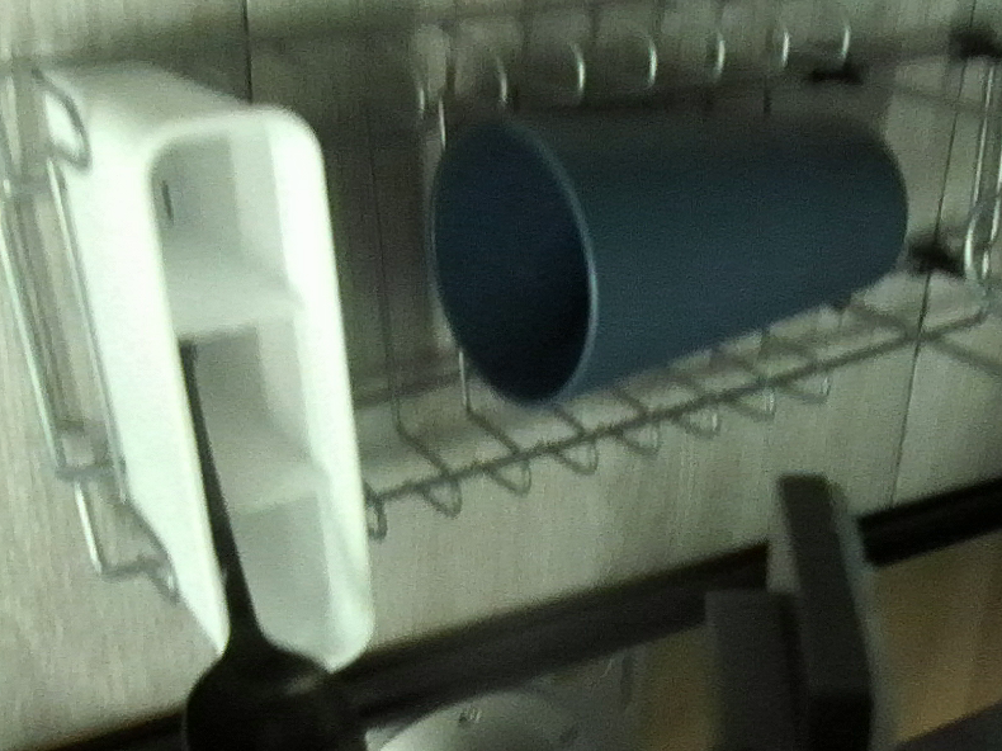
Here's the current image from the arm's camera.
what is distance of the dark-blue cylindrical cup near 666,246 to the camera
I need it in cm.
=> 40.2
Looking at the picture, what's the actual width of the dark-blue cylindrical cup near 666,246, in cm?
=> 7.6
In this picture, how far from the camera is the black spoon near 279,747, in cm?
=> 32.0
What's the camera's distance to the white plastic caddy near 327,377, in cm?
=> 35.3
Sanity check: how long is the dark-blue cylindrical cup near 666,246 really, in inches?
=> 6.3
